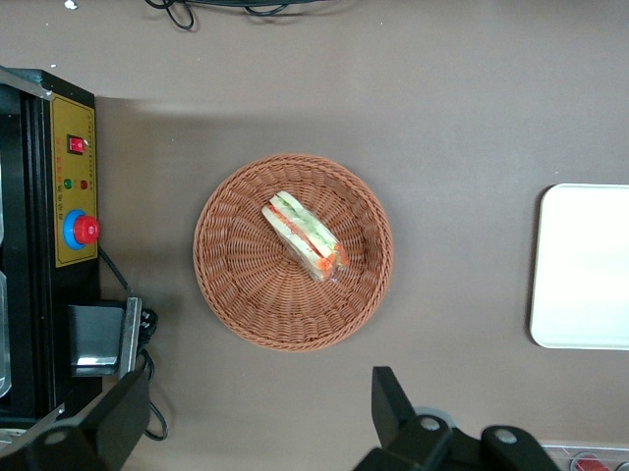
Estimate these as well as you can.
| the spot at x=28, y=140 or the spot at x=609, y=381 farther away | spot at x=609, y=381 |
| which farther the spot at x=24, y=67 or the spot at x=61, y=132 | spot at x=24, y=67 |
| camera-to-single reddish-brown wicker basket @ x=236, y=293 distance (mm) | 603 |
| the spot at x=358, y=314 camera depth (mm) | 563 |
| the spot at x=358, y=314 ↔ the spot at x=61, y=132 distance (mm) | 481 |
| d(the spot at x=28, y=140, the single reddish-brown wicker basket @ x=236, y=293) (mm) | 337 |
